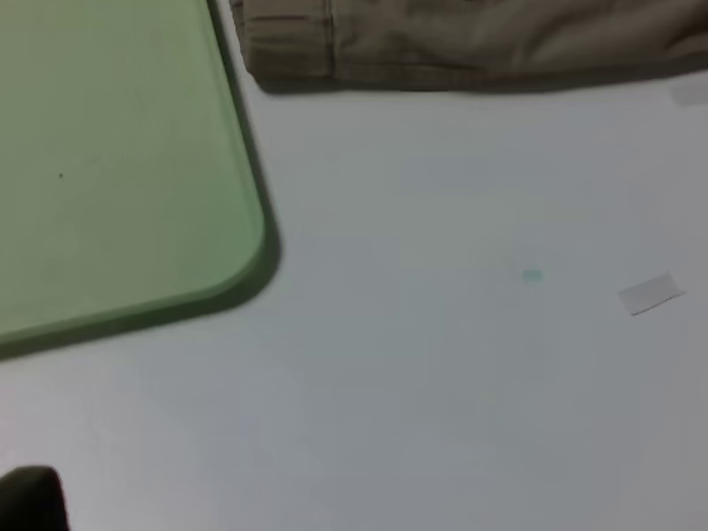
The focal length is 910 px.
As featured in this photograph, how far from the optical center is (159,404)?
14.66 inches

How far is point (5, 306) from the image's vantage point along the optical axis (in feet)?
1.280

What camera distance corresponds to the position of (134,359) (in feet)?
1.256

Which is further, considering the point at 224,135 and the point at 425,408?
the point at 224,135

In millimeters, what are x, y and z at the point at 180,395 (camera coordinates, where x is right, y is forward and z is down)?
(-70, 374, 53)

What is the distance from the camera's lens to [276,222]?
0.420m

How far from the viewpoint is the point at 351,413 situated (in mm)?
370

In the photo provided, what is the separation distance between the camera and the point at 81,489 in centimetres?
35.4

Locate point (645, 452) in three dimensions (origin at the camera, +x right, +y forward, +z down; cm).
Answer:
(11.8, 36.1, 7.5)

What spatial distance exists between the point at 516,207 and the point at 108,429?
0.204 metres

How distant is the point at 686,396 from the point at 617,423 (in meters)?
0.033

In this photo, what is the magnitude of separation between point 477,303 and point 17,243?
20.1 centimetres

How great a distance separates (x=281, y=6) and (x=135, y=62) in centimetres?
8.1

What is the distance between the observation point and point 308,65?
1.467 feet

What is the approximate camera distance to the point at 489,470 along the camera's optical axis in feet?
1.172

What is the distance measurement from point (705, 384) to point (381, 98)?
207 mm

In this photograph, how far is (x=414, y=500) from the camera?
0.351 metres

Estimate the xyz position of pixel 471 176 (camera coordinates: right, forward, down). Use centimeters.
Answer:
(5.6, 43.4, -4.3)

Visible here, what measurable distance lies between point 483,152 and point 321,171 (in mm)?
79

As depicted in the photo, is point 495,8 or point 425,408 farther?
point 495,8
